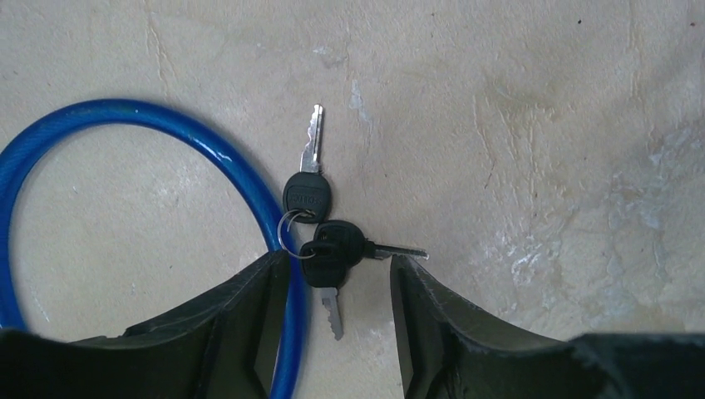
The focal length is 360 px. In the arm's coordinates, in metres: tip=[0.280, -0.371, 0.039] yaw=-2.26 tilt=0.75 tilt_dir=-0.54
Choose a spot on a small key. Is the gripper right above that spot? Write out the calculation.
Small key: pixel (336, 232)
Going straight down, the gripper lands at: (344, 252)
Error right in the image ≈ -0.004 m
Error up in the image ≈ 0.010 m
Image right, in the arm's axes = (cos(yaw), sin(yaw)) = (cos(-2.26), sin(-2.26)) = (-0.636, -0.772)
Image up, in the arm's axes = (-sin(yaw), cos(yaw)) = (0.772, -0.636)
Move = error right × image right + error up × image up = -0.004 × (-0.636, -0.772) + 0.010 × (0.772, -0.636) = (0.010, -0.003) m
Target = tip + move = (0.280, -0.371) + (0.010, -0.003) = (0.290, -0.374) m
Length of the move = √(0.010² + (-0.003)²) = 0.010 m
Lined up (within 0.02 m)? 0.010 < 0.02, so yes
